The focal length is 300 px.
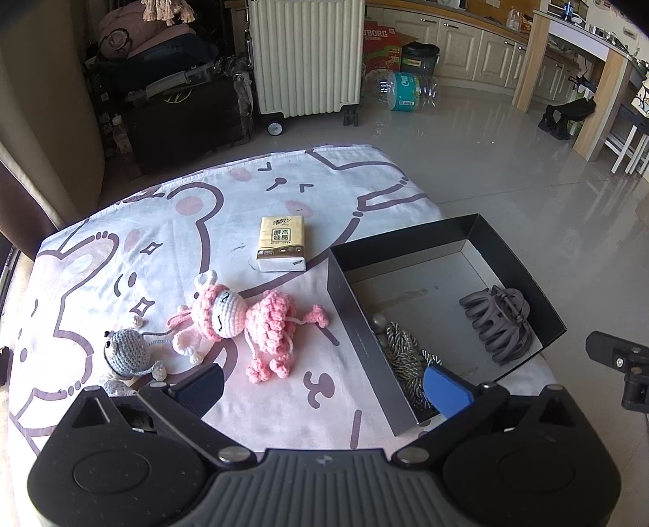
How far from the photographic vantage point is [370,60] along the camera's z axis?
0.993m

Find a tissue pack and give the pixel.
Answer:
(282,243)

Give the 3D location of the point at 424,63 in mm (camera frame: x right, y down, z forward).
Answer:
(462, -1057, 1015)

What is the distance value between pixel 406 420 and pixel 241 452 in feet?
0.591

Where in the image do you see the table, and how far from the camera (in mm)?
(121, 251), 376 mm

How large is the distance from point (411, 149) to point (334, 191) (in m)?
0.584

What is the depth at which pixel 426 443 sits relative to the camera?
6.4 centimetres

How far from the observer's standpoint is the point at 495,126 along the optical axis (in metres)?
1.070

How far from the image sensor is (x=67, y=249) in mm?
384

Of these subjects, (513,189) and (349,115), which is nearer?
(513,189)

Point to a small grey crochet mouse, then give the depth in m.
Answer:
(127, 352), 0.245 m

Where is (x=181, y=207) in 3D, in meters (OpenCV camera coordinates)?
(-0.223, -0.139, 0.424)

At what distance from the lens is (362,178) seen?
462 millimetres

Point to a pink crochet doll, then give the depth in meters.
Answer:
[243, 318], 0.281 meters

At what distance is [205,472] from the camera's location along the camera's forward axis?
53 millimetres

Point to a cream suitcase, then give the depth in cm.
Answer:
(306,56), 70.4 cm

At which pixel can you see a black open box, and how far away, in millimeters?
[523, 279], 279 millimeters

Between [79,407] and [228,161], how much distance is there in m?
0.878

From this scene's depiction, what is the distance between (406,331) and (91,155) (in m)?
0.933

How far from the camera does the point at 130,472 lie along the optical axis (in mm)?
47

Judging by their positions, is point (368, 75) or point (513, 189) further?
point (368, 75)

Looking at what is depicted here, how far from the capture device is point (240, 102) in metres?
0.743

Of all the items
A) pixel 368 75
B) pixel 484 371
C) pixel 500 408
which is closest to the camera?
pixel 500 408
